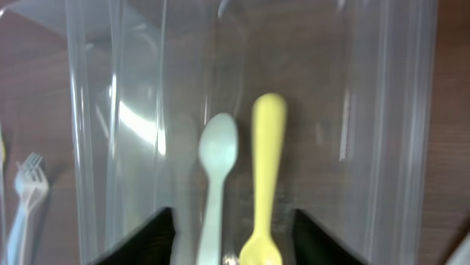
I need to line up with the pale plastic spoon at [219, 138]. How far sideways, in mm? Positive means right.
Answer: -12
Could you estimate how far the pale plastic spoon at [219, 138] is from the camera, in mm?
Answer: 200
